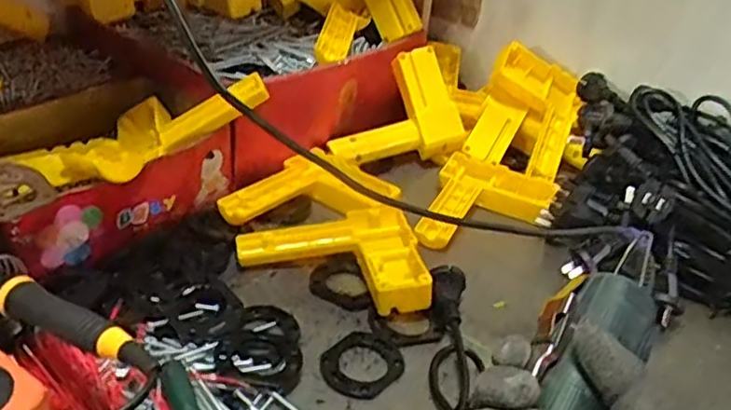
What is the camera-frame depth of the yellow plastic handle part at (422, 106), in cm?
70.2
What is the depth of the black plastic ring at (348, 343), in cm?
46.0
